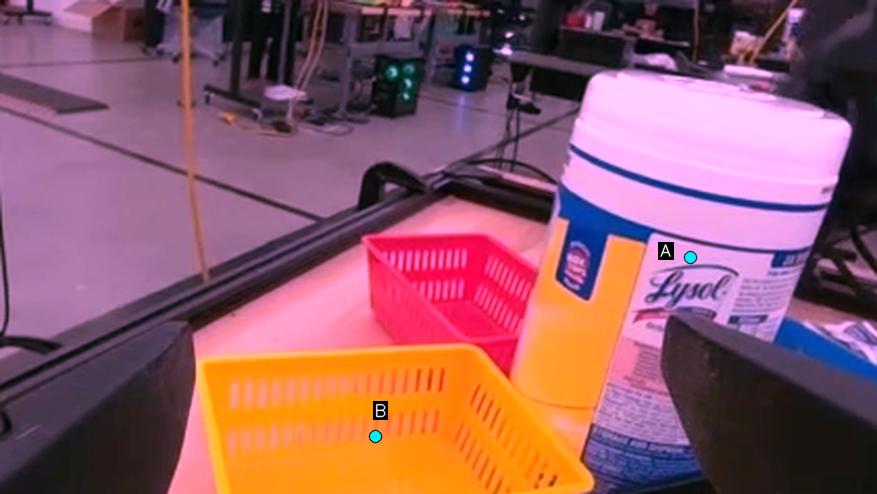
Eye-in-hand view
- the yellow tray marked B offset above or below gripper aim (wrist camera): down 16.9 cm
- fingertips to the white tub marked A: 17.7 cm
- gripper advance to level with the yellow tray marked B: 19.6 cm
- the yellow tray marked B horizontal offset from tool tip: left 0.4 cm
